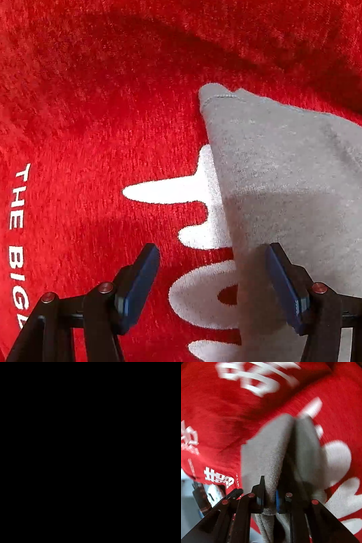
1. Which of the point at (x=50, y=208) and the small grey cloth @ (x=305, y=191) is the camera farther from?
The point at (x=50, y=208).
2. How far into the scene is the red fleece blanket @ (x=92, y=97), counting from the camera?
9.0in.
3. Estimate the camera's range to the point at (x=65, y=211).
8.8in.
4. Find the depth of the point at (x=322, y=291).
2.3in.
